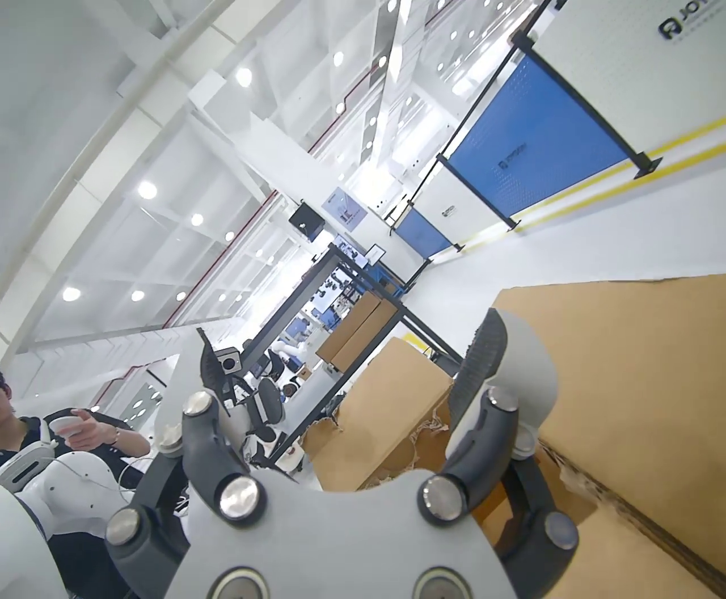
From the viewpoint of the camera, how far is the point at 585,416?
158 millimetres

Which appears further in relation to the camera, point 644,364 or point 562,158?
point 562,158

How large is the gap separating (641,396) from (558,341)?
7.5cm

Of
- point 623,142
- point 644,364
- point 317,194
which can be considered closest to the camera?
point 644,364

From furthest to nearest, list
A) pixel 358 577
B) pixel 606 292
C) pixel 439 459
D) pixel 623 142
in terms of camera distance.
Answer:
pixel 623 142 → pixel 439 459 → pixel 606 292 → pixel 358 577

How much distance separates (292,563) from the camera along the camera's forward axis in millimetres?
64

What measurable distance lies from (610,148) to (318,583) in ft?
8.270

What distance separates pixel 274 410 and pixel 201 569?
29.8cm

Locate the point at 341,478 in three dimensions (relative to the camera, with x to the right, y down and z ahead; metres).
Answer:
(-0.021, 0.227, 0.371)

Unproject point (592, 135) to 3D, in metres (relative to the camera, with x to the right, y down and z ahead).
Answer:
(1.524, -1.133, 1.616)

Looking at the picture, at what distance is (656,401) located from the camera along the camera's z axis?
0.410 ft

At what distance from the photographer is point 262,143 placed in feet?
11.109

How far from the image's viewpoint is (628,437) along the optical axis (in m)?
0.129

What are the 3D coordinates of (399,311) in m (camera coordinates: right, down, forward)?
(0.141, 0.015, 0.932)

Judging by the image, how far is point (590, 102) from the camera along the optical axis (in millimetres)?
1469

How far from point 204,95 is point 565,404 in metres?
4.289

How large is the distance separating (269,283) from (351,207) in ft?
10.231

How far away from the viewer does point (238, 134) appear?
3.351 m

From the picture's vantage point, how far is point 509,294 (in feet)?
0.993

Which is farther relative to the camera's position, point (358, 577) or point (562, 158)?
point (562, 158)

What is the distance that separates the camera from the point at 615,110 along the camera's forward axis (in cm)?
142.1

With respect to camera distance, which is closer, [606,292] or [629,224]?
[606,292]

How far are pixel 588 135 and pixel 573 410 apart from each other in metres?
2.344
